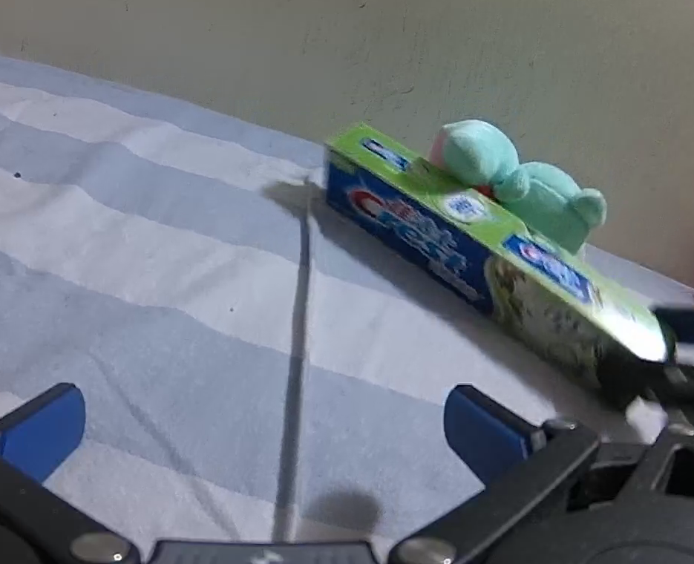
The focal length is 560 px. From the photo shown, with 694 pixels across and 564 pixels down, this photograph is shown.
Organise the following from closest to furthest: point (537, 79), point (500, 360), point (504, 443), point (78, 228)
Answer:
point (504, 443), point (78, 228), point (500, 360), point (537, 79)

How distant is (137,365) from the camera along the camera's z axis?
0.517 feet

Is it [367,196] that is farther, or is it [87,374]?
[367,196]

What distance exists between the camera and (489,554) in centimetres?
6.4

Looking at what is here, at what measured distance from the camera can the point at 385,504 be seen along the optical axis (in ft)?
0.49

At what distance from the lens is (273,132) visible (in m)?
0.36

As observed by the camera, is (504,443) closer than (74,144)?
Yes

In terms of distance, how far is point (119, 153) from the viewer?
0.27 m

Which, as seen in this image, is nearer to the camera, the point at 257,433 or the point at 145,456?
the point at 145,456

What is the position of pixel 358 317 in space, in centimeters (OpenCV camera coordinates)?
(0.5, 1.3, 21.6)

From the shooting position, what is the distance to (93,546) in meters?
0.06

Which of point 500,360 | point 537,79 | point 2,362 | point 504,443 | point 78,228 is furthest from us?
point 537,79

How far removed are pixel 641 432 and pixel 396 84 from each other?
255mm

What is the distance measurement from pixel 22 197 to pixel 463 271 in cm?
19.4

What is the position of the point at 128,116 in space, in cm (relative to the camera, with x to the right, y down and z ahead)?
(-12.9, -10.0, 30.8)

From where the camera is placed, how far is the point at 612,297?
0.23 m

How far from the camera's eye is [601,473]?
0.09 m

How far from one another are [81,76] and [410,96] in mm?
231

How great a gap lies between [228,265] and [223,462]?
3.67 inches

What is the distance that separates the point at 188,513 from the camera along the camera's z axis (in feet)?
0.41

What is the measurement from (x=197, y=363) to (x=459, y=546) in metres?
0.12

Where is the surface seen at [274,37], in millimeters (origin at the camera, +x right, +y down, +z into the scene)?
(-44, -158, 337)

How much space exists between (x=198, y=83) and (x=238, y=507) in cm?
30.2
